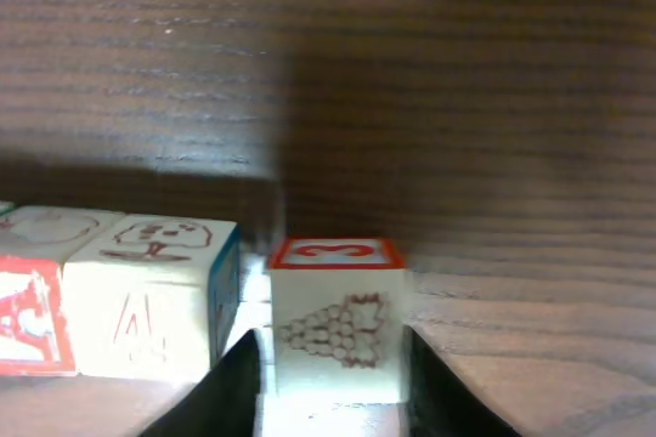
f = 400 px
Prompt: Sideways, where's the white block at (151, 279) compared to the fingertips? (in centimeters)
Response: left by 3.6

